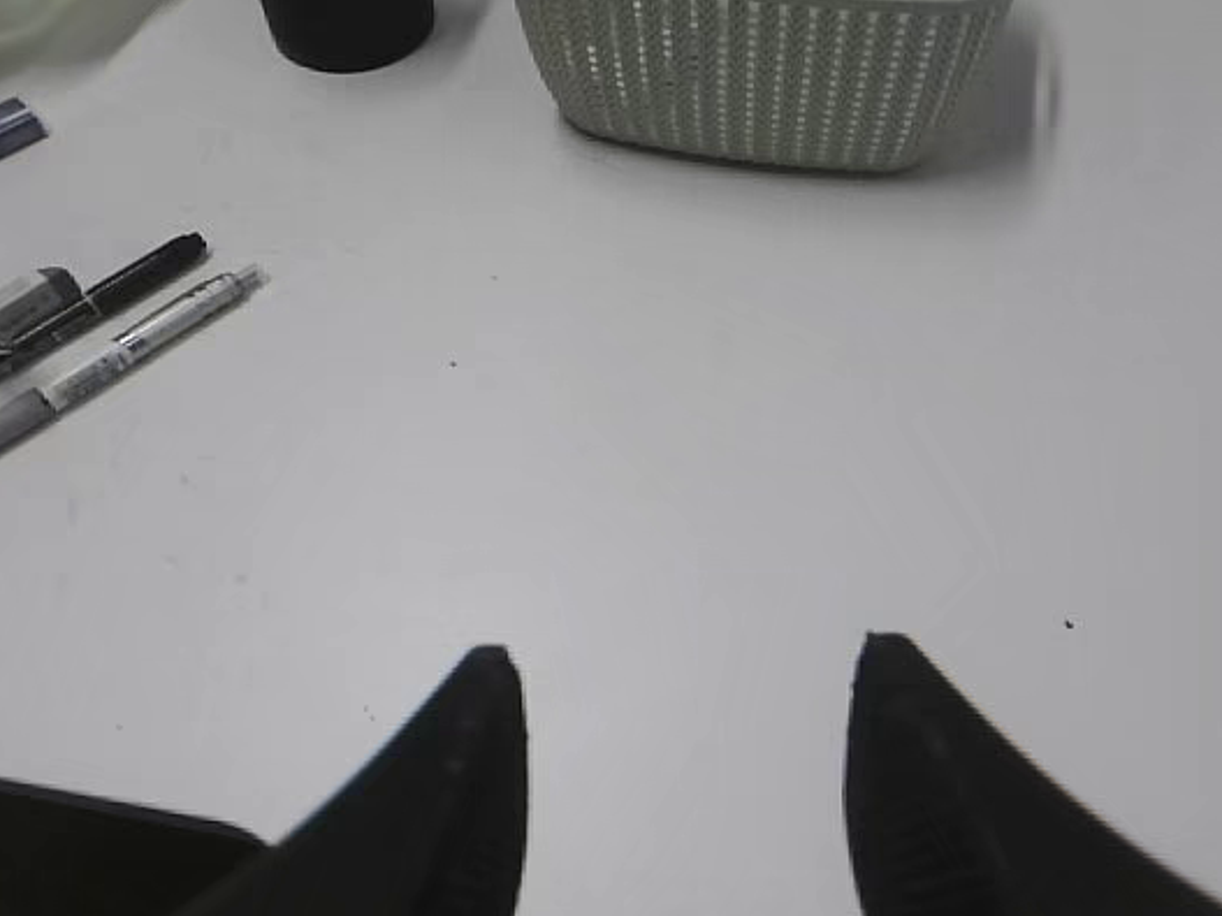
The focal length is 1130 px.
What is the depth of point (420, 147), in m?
0.50
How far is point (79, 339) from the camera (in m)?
0.44
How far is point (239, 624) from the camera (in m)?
0.37
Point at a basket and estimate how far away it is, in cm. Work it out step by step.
Pixel: (768, 75)
Edges: (541, 76), (975, 76)
Size in pixels = 975 - 541 = 434 px
True size ≈ 17.7 cm
Depth = focal length · true size / size in pixels = 1130 · 17.7 / 434 = 46.1 cm
